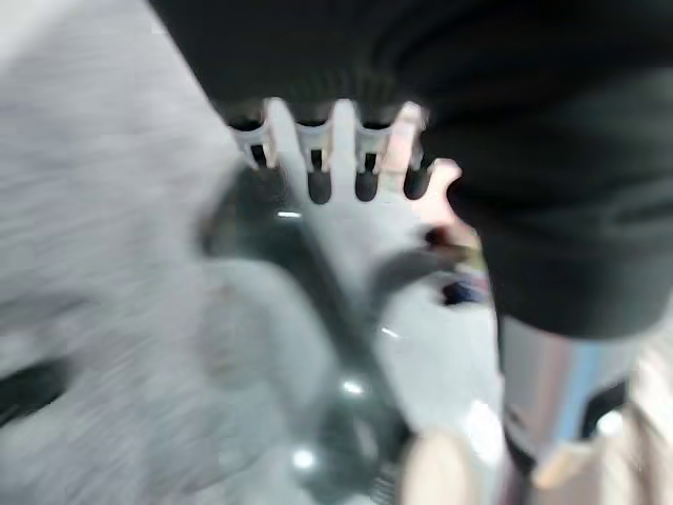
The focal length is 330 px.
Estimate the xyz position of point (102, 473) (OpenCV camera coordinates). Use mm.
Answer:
(-397, 334, 545)

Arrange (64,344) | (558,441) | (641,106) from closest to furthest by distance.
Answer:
1. (641,106)
2. (558,441)
3. (64,344)

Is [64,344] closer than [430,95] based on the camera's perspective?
No

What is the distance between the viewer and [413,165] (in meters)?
0.162

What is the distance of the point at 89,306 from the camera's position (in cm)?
57.0

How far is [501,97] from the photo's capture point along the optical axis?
4.2cm

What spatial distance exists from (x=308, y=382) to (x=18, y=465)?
52.5cm

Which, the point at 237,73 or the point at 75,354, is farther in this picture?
the point at 75,354

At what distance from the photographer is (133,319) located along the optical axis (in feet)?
2.000

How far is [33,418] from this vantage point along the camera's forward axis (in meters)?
0.500

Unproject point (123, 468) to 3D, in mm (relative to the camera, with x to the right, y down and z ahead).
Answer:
(-375, 337, 565)

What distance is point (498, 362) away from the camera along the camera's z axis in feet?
0.228

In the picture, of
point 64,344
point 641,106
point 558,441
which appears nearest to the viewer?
point 641,106

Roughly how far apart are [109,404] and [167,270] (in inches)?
9.90

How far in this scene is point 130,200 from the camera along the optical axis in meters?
0.638

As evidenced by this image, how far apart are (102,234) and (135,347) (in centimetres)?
21.4

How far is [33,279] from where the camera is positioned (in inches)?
20.72

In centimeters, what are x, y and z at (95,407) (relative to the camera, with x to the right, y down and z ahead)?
(-41.3, 22.7, 55.2)

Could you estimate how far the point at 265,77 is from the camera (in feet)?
0.267

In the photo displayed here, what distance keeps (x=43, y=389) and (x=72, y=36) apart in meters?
0.630

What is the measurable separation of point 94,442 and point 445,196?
711 millimetres

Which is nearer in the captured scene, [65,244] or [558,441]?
[558,441]

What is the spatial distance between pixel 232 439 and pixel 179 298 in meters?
0.314
